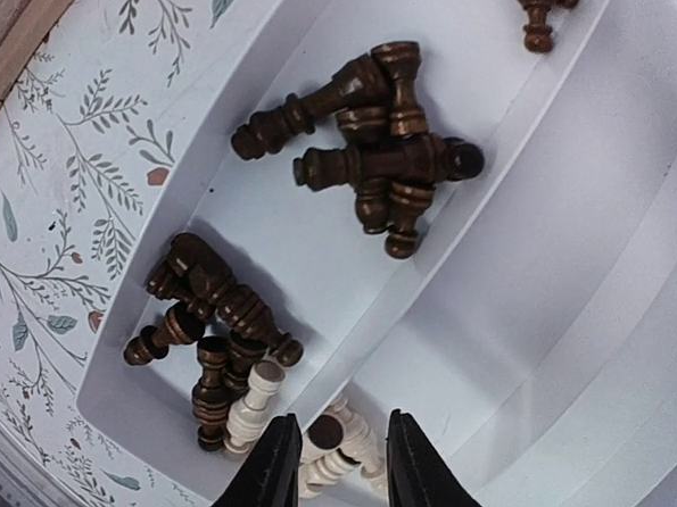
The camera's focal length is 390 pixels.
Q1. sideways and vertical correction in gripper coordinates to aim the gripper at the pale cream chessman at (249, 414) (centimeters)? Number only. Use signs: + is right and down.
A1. [-4, 4]

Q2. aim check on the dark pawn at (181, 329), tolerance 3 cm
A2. no

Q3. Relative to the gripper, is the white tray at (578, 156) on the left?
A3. no

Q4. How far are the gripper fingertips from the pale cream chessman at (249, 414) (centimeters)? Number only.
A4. 7

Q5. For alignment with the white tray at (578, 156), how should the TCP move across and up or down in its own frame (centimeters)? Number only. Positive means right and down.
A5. [9, -6]

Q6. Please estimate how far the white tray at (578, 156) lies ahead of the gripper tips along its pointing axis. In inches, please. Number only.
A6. 3

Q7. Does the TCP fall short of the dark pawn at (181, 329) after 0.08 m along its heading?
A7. no

